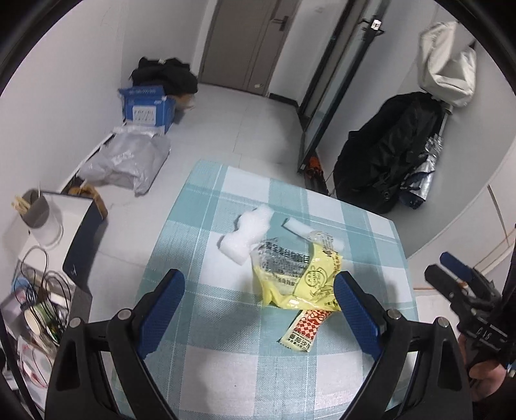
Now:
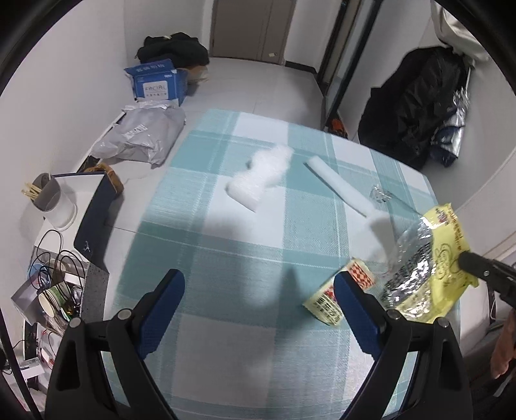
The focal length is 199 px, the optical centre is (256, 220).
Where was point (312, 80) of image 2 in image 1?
[293, 114]
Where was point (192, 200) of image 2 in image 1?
[189, 253]
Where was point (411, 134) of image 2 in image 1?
[382, 180]
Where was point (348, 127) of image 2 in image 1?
[325, 165]
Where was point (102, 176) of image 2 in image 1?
[90, 202]
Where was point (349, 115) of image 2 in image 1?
[327, 152]
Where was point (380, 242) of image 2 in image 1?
hidden
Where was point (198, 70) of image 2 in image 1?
[186, 98]
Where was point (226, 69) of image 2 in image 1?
[213, 98]
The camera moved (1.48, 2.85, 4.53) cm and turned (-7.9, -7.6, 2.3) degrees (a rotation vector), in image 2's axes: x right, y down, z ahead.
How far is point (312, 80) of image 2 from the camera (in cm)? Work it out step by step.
Same point in image 1: (293, 114)
Lens distortion: too large to triangulate
Estimated depth ~ 155.6 cm
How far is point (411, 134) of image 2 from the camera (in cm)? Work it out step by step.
Same point in image 1: (382, 180)
Lens distortion: too large to triangulate
Estimated depth ~ 33.5 cm
